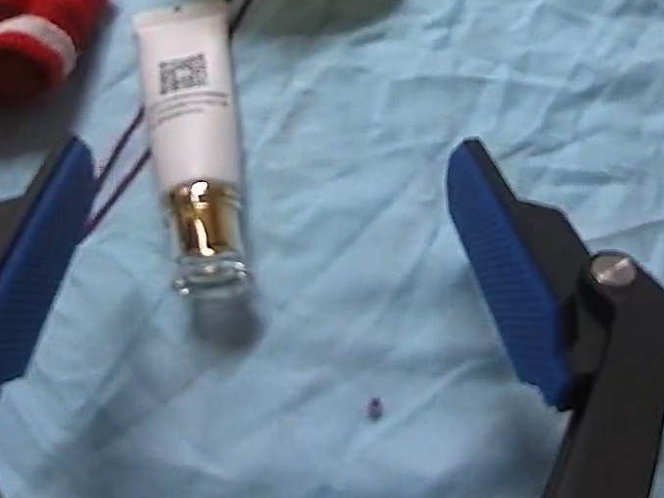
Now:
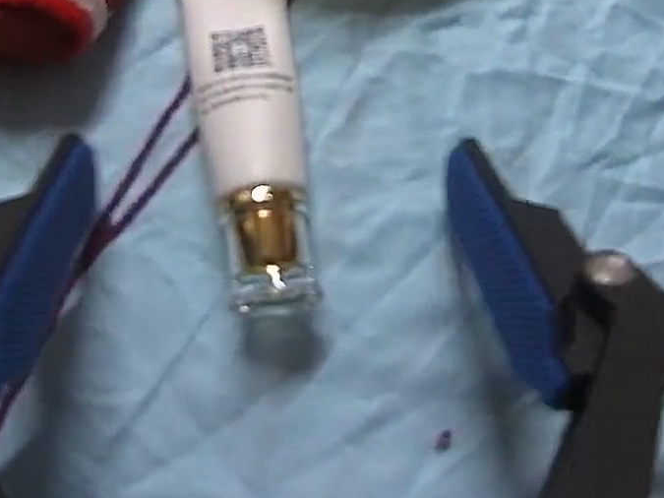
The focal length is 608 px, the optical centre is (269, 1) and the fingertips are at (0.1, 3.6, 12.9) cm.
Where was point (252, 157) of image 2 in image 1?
[191, 161]
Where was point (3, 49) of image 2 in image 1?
out of view
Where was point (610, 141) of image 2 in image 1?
[534, 131]
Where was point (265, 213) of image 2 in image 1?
[201, 206]
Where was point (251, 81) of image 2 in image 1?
[191, 98]
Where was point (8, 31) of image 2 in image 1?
out of view
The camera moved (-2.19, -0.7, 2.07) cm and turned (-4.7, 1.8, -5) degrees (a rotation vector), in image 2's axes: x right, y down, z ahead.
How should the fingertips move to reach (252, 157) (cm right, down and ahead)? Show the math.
Same point in image 1: (191, 161)
Lens distortion: small
Without the rotation = (191, 161) rotated by (4.7, -1.8, 5) degrees = (162, 101)
Parallax in x = 162 - 252 = -90 px
Pixels from centre = 162 - 269 = -107 px
Depth = (focal length * move right - pixels from centre * move ahead) / parallax = (608 * (-2.19) - (-107) * 2.07) / (-90) = (-1331.52 - (-221.49)) / (-90) = -1110.03 / (-90) = 12.3 cm
Right of the camera = (x - centre x) * depth / focal length = (252 - 269) * 12.3 / 608 = -0.3 cm
Down from the camera = (y - centre y) * depth / focal length = (157 - 1) * 12.3 / 608 = 3.2 cm
Offset = (right, down, depth) - fingertips = (-0.3, 3.2, 12.3) - (0.1, 3.6, 12.9) = (-0.4, -0.4, -0.6) cm
Between the fingers? yes
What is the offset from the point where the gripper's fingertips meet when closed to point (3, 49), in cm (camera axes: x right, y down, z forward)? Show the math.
Same point in image 1: out of view, so can't triangulate
Depth ≈ 13.4 cm
Right of the camera ≈ -6.3 cm
Down from the camera ≈ 1.1 cm
Offset = (right, down, depth) - fingertips = (-6.3, 1.1, 13.4) - (0.1, 3.6, 12.9) = (-6.4, -2.5, 0.5) cm
Between the fingers? no
